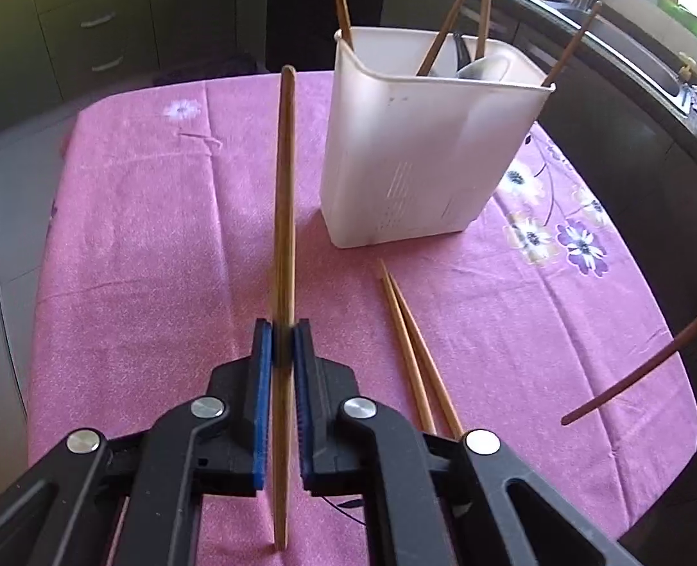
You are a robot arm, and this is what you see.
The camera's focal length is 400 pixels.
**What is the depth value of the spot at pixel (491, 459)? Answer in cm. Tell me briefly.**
Looks like 6.6 centimetres.

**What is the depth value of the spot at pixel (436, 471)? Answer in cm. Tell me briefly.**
Looks like 7.3 centimetres.

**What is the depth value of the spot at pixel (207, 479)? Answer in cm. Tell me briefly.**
Looks like 6.7 centimetres.

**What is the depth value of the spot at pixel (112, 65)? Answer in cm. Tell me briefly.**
Looks like 125.4 centimetres.

